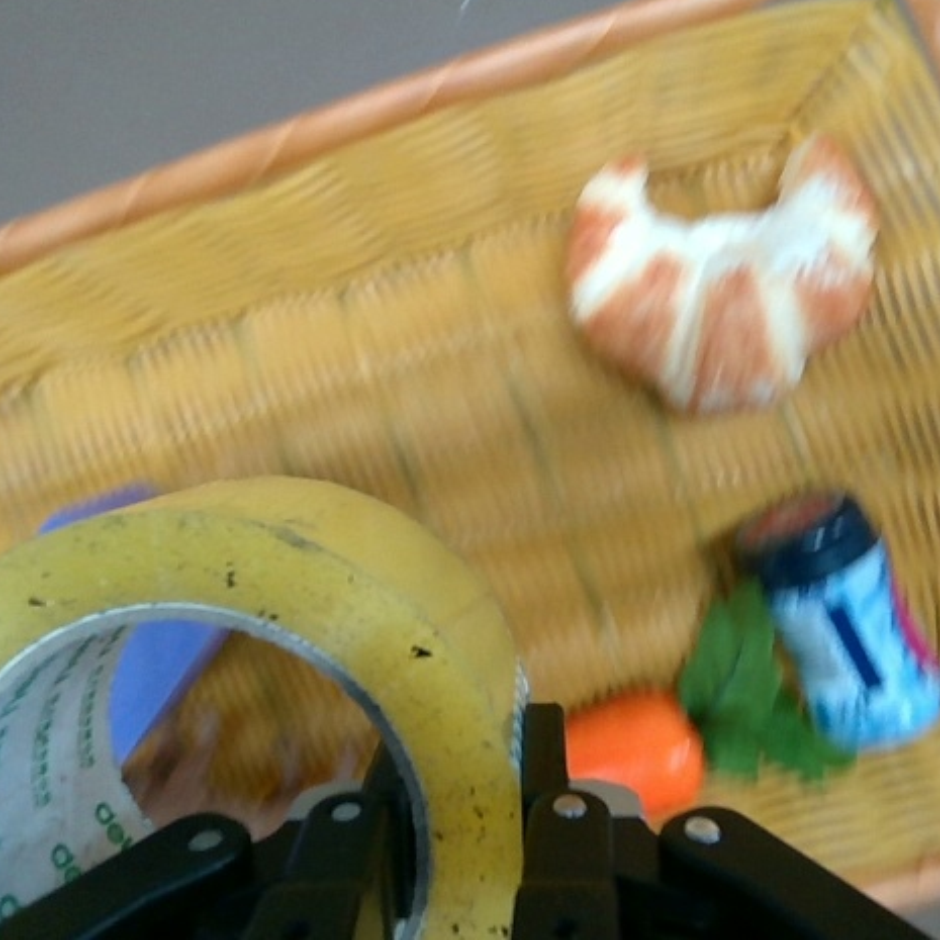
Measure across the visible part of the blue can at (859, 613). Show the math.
True size ~ 4.2 cm
Endpoints: (786, 649), (901, 593)
Size in pixels = sqrt((901 - 786)**2 + (649 - 593)**2) = 128 px
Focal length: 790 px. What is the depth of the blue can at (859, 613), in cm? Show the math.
Distance from the camera = focal length * true size / size in pixels = 790 * 4.2 / 128 = 25.9 cm
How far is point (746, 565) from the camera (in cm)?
27.0
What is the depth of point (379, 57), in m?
0.281
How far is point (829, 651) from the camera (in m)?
0.257
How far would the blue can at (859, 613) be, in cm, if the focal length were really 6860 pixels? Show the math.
Distance from the camera = focal length * true size / size in pixels = 6860 * 4.2 / 128 = 225.1 cm
